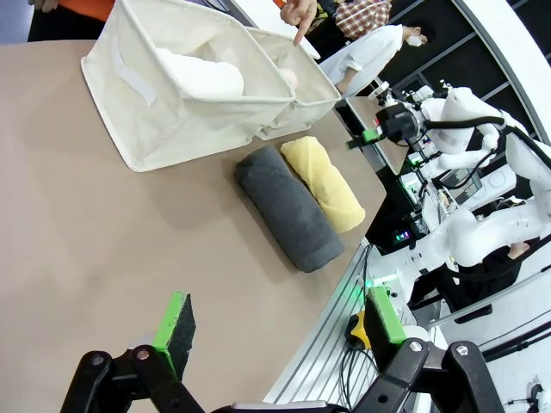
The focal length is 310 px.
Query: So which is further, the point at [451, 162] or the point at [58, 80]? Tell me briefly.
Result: The point at [451, 162] is further.
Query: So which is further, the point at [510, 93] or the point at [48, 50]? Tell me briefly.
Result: The point at [510, 93] is further.
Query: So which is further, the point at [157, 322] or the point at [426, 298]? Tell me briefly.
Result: The point at [426, 298] is further.
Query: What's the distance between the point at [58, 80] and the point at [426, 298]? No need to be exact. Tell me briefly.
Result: roughly 291 cm
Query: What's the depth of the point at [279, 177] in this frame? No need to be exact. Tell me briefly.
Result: Roughly 47 cm from the viewpoint.
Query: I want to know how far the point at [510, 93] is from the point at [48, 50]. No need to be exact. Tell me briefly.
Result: I'd say 447 cm.
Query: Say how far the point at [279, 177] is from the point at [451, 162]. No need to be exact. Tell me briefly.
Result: approx 172 cm
